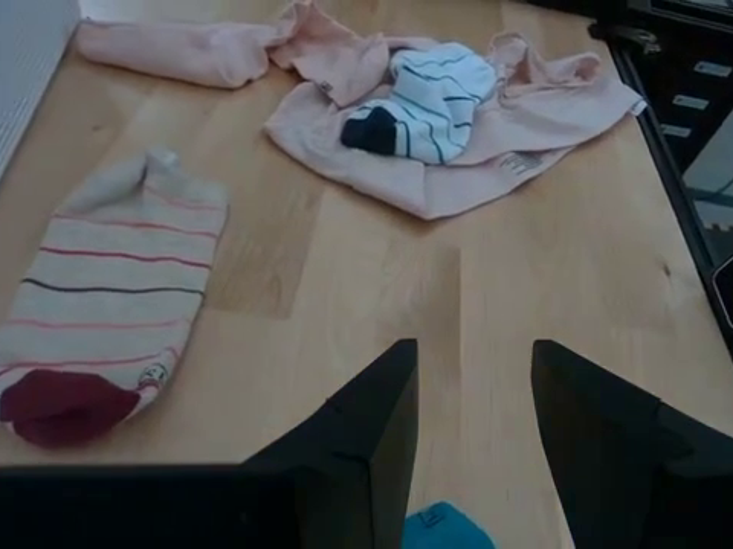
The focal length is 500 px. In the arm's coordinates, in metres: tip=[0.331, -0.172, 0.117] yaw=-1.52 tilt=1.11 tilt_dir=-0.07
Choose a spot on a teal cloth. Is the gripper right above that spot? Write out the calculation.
Teal cloth: pixel (426, 525)
Where the gripper would land: (388, 524)
Gap right in the image ≈ 0.014 m
Gap up in the image ≈ -0.002 m
Image right, in the arm's axes = (cos(yaw), sin(yaw)) = (cos(-1.52), sin(-1.52)) = (0.051, -0.999)
Image up, in the arm's axes = (-sin(yaw), cos(yaw)) = (0.999, 0.051)
Move = gap right * image right + gap up * image up = 0.014 * (0.051, -0.999) + (-0.002) * (0.999, 0.051) = (-0.001, -0.014) m
Target = tip + move = (0.331, -0.172) + (-0.001, -0.014) = (0.330, -0.186) m
Distance to move = sqrt((-0.001)^2 + (-0.014)^2) = 0.014 m
Lined up (within 0.02 m)? 0.014 < 0.02, so yes
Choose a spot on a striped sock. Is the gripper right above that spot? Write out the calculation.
Striped sock: pixel (78, 360)
Where the gripper would land: (388, 524)
Gap right in the image ≈ -0.135 m
Gap up in the image ≈ 0.052 m
Image right, in the arm's axes = (cos(yaw), sin(yaw)) = (cos(-1.52), sin(-1.52)) = (0.051, -0.999)
Image up, in the arm's axes = (-sin(yaw), cos(yaw)) = (0.999, 0.051)
Move = gap right * image right + gap up * image up = -0.135 * (0.051, -0.999) + 0.052 * (0.999, 0.051) = (0.045, 0.138) m
Target = tip + move = (0.331, -0.172) + (0.045, 0.138) = (0.376, -0.034) m
Distance to move = sqrt(0.045^2 + 0.138^2) = 0.145 m
Lined up (within 0.02 m)? 0.145 >= 0.02, so no
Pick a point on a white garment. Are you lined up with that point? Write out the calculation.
White garment: pixel (445, 77)
Where the gripper would land: (388, 524)
Gap right in the image ≈ 0.015 m
Gap up in the image ≈ 0.300 m
Image right, in the arm's axes = (cos(yaw), sin(yaw)) = (cos(-1.52), sin(-1.52)) = (0.051, -0.999)
Image up, in the arm's axes = (-sin(yaw), cos(yaw)) = (0.999, 0.051)
Move = gap right * image right + gap up * image up = 0.015 * (0.051, -0.999) + 0.300 * (0.999, 0.051) = (0.300, 0.000) m
Target = tip + move = (0.331, -0.172) + (0.300, 0.000) = (0.631, -0.172) m
Distance to move = sqrt(0.300^2 + 0.000^2) = 0.300 m
Lined up (within 0.02 m)? 0.300 >= 0.02, so no
